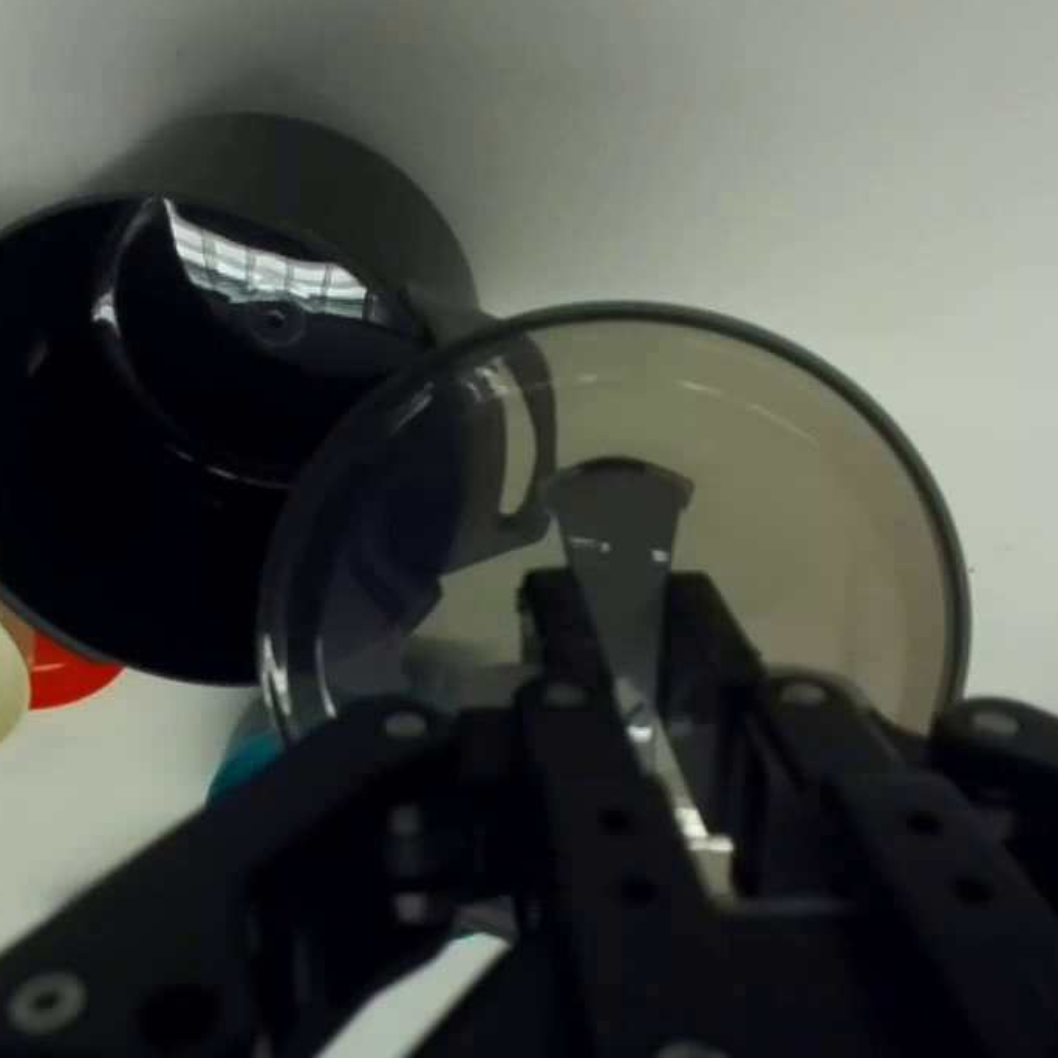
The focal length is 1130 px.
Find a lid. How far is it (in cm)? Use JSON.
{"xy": [622, 426], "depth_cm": 17.8}
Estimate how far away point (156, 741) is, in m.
0.400
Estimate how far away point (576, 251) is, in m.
0.287
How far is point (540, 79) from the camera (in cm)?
26.6
